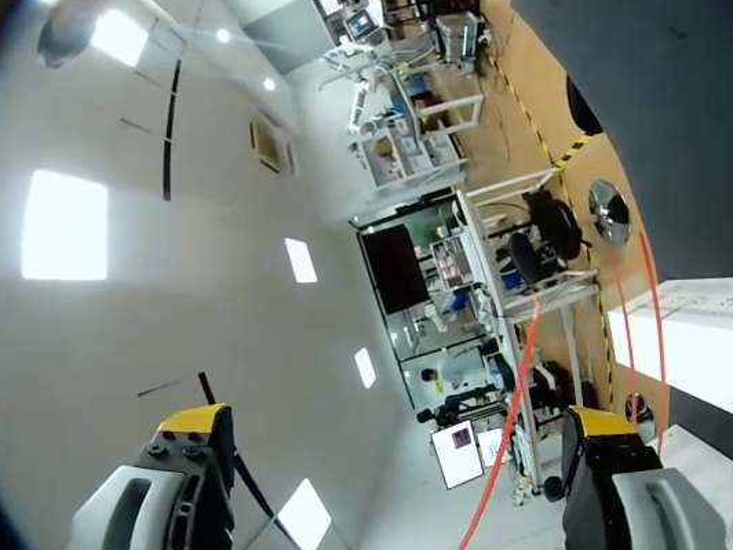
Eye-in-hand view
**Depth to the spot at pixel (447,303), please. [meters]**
3.446 meters

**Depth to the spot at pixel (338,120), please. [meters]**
4.678 meters

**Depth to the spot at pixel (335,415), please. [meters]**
3.189 meters

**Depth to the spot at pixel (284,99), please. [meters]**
4.639 meters

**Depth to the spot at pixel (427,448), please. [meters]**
3.973 meters

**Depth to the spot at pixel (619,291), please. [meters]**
1.213 meters

